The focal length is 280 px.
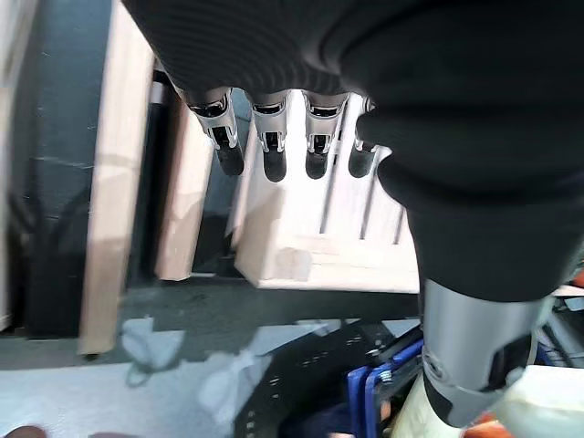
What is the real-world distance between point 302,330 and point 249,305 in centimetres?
15.5

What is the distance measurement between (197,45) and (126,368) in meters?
0.646

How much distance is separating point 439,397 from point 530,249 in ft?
0.184

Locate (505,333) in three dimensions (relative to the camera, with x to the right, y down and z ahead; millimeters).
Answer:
(51, 24, 72)

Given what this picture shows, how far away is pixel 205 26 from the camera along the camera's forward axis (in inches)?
2.54

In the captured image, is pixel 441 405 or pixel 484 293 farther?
pixel 441 405

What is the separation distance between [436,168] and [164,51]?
7.3 cm

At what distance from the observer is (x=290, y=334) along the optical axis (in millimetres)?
714

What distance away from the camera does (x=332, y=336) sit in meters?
0.762

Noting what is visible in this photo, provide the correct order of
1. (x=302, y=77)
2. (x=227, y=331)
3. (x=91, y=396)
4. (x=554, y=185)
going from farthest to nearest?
(x=227, y=331) → (x=91, y=396) → (x=302, y=77) → (x=554, y=185)

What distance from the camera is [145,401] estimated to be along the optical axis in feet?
1.796

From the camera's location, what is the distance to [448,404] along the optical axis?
90 mm

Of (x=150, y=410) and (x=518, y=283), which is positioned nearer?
(x=518, y=283)

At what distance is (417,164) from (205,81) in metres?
0.066

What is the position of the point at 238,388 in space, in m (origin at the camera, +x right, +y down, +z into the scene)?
(-0.132, 0.334, 0.630)

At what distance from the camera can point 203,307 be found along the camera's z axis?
0.641 meters

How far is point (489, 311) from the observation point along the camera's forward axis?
72 millimetres

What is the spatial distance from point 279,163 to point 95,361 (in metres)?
0.587

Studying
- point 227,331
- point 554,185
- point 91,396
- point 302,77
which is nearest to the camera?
point 554,185

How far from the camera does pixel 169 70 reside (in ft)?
0.271

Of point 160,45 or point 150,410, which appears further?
point 150,410

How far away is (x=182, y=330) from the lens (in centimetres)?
61.6

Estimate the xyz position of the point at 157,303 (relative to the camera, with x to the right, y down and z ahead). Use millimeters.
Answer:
(-298, 143, 606)
